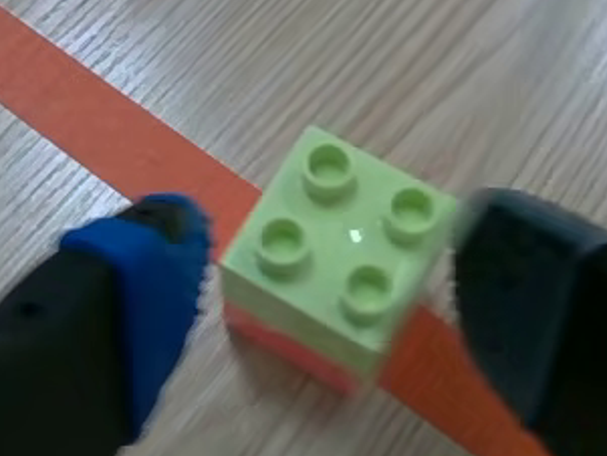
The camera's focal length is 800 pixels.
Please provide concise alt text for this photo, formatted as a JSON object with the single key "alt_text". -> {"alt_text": "A light green toy brick on top of a red one, between two gripper fingers above a wood-grain surface with an orange-red strip."}
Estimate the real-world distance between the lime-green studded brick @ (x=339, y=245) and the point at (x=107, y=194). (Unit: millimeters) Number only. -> 64
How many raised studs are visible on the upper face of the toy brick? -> There are four raised studs visible on the upper face.
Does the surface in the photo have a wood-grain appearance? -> Yes, it does.
